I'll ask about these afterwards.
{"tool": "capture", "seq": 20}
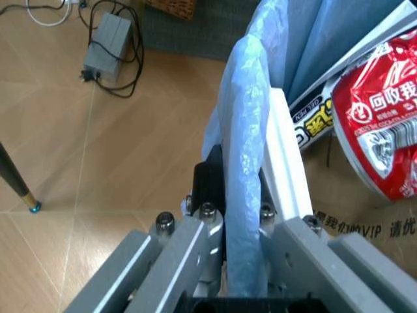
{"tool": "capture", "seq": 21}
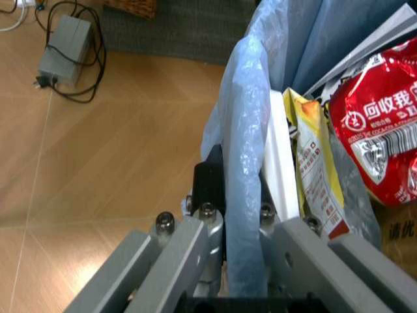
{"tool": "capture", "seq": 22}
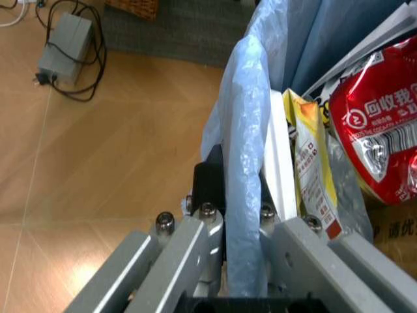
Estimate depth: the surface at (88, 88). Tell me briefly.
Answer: It's about 88.4 cm away.
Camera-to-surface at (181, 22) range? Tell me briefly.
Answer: About 97.5 cm from the camera.
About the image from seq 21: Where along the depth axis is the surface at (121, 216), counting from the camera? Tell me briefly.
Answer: It's about 76.3 cm away.
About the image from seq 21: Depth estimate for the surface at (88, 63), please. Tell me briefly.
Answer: Estimated at 92.5 cm.
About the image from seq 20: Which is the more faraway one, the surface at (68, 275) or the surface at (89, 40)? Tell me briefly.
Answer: It would be the surface at (89, 40).
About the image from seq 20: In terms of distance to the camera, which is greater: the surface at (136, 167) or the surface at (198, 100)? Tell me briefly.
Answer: It's the surface at (198, 100).
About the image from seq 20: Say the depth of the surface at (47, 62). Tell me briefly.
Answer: Roughly 88.2 cm from the viewpoint.
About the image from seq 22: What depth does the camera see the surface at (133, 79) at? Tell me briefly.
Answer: Somewhere near 94.9 cm.
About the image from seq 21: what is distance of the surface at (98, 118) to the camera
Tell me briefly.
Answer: That's 85.6 cm.
